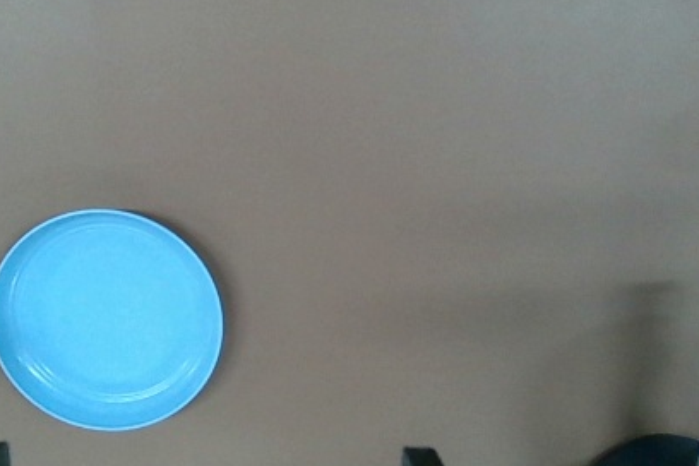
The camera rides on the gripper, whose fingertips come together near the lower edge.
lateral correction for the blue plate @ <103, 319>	left
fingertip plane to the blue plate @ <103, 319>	16 inches
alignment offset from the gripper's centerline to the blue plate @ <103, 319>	left 5 inches, down 3 inches
